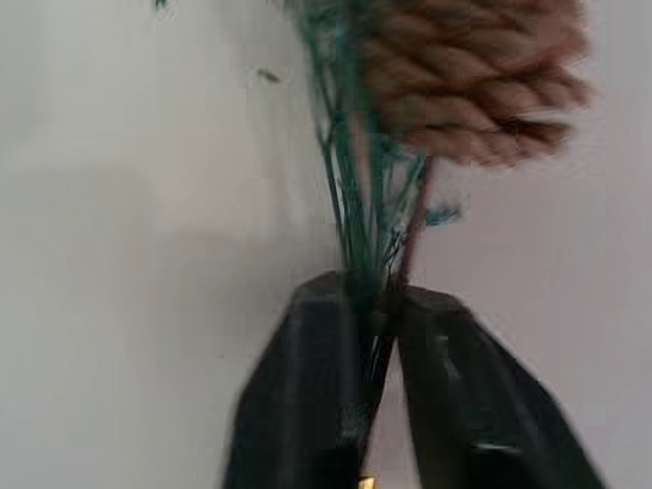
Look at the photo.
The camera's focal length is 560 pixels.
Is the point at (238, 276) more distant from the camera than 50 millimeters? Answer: Yes.
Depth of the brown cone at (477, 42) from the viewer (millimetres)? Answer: Somewhere near 85 millimeters.
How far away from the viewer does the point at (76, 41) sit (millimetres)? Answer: About 125 millimeters from the camera.
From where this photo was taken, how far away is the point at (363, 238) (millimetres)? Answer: The camera is 98 millimeters from the point at (363, 238).
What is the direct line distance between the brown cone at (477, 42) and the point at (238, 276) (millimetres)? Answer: Somewhere around 68 millimeters.
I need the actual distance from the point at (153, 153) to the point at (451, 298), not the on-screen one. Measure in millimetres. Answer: About 76 millimeters.
